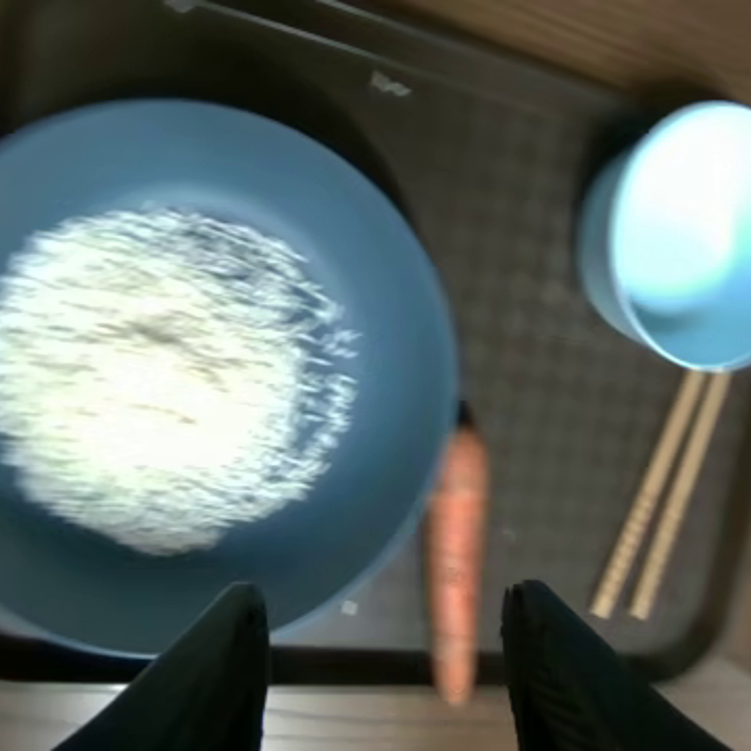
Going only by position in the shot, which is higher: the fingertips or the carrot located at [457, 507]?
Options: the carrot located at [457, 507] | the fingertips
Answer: the carrot located at [457, 507]
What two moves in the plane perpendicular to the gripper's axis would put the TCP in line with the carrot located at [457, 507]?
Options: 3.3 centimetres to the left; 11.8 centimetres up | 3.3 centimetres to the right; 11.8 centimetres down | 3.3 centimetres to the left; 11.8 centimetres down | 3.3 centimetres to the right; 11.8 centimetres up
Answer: 3.3 centimetres to the right; 11.8 centimetres down
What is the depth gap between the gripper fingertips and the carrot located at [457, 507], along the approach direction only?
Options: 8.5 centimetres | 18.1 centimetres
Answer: 18.1 centimetres
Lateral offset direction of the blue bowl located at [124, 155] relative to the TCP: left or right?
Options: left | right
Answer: left
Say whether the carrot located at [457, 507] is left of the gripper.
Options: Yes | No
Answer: No
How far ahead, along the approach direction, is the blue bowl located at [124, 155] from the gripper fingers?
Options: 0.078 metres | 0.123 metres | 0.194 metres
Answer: 0.194 metres
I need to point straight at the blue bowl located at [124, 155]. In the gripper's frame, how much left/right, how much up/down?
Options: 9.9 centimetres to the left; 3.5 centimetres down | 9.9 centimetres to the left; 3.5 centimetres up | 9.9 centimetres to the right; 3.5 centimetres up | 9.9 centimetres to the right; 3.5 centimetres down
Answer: 9.9 centimetres to the left; 3.5 centimetres up
